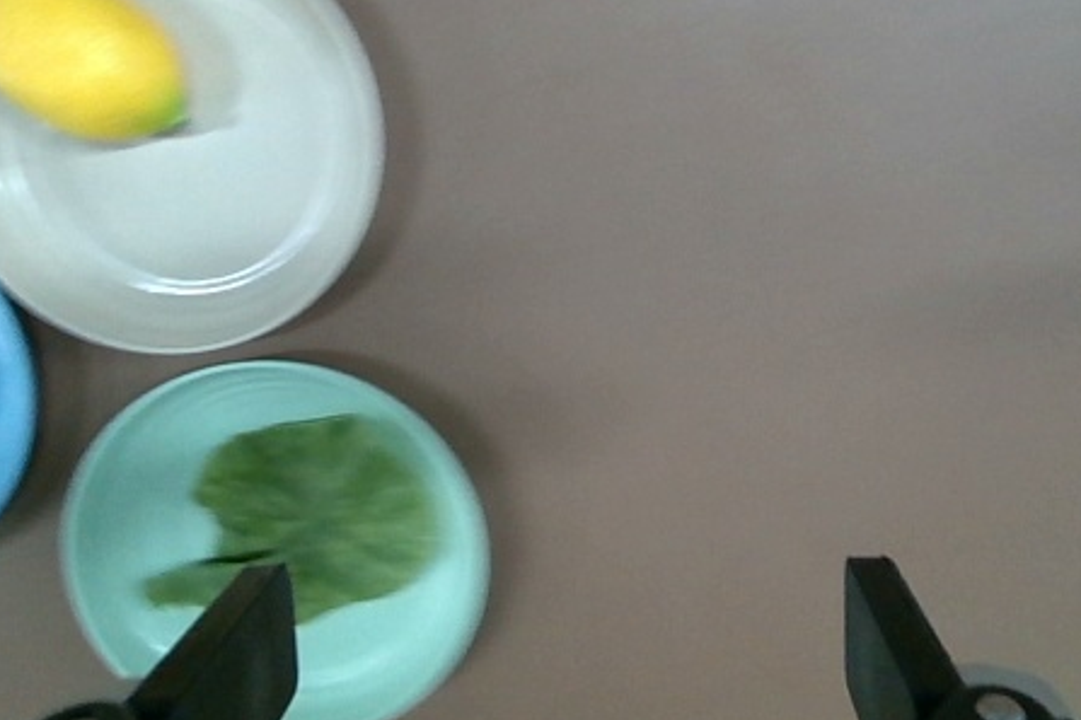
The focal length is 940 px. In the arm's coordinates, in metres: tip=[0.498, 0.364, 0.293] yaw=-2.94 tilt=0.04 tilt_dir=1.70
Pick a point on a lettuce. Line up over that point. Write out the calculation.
Lettuce: at (315, 520)
Spot straight below the gripper: (607, 267)
Error right in the image ≈ -0.144 m
Error up in the image ≈ -0.121 m
Image right, in the arm's axes = (cos(yaw), sin(yaw)) = (cos(-2.94), sin(-2.94)) = (-0.980, -0.200)
Image up, in the arm's axes = (-sin(yaw), cos(yaw)) = (0.200, -0.980)
Move = error right × image right + error up × image up = -0.144 × (-0.980, -0.200) + (-0.121) × (0.200, -0.980) = (0.117, 0.147) m
Goal = tip + move = (0.498, 0.364) + (0.117, 0.147) = (0.615, 0.511) m
Distance to move = √(0.117² + 0.147²) = 0.188 m
Lined up to begin with (within 0.02 m)? 0.188 ≥ 0.02, so no
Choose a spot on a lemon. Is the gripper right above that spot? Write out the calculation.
Lemon: at (78, 51)
Spot straight below the gripper: (607, 267)
Error right in the image ≈ -0.206 m
Error up in the image ≈ 0.101 m
Image right, in the arm's axes = (cos(yaw), sin(yaw)) = (cos(-2.94), sin(-2.94)) = (-0.980, -0.200)
Image up, in the arm's axes = (-sin(yaw), cos(yaw)) = (0.200, -0.980)
Move = error right × image right + error up × image up = -0.206 × (-0.980, -0.200) + 0.101 × (0.200, -0.980) = (0.222, -0.058) m
Goal = tip + move = (0.498, 0.364) + (0.222, -0.058) = (0.720, 0.306) m
Distance to move = √(0.222² + (-0.058)²) = 0.229 m
Lined up (within 0.02 m)? 0.229 ≥ 0.02, so no
